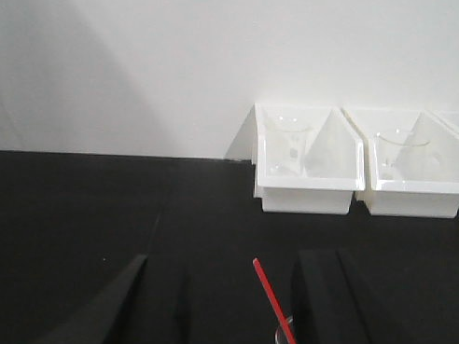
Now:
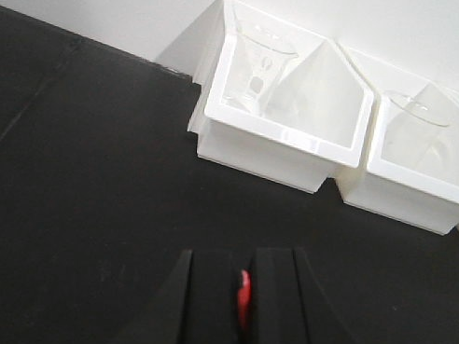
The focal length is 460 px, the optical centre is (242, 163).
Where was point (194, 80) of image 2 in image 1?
[252, 162]
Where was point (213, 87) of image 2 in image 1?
[258, 168]
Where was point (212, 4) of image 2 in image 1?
[250, 111]
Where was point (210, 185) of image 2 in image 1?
[275, 227]
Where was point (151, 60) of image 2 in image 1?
[222, 157]
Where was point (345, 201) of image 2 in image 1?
[372, 214]
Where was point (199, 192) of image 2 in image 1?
[269, 232]
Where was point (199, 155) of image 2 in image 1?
[264, 210]
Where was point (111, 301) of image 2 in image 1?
[234, 295]
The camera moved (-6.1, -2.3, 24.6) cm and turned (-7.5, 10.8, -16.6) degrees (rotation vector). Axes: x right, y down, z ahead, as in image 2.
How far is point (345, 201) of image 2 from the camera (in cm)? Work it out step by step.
Match in image 1: (372, 214)
Lens distortion: small
With the camera's turn undone = (372, 214) rotated by (7.5, -10.8, 16.6) degrees = (272, 175)
Shift in x = 272 − 345 = -73 px
Pixels from centre = 272 − 242 = 30 px
Depth = (focal length × move right − pixels from centre × move ahead) / shift = (460 × (-6.1) − 30 × 24.6) / (-73) = (-2806 − 738) / (-73) = -3544 / (-73) = 48.5 cm
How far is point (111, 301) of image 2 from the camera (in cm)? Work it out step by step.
Match in image 1: (234, 295)
Lens distortion: small
With the camera's turn undone = (234, 295) rotated by (7.5, -10.8, 16.6) degrees = (119, 215)
Shift in y = 215 − 301 = -86 px
Pixels from centre = 215 − 163 = 52 px
Depth = (focal length × move down − pixels from centre × move ahead) / shift = (460 × (-2.3) − 52 × 24.6) / (-86) = (-1058 − 1279.2) / (-86) = -2337.2 / (-86) = 27.2 cm
